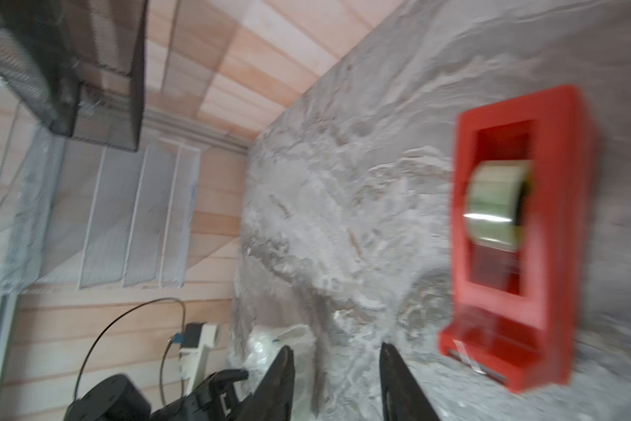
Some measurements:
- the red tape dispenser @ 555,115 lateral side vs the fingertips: Right
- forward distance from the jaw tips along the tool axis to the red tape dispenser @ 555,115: 7.2 centimeters
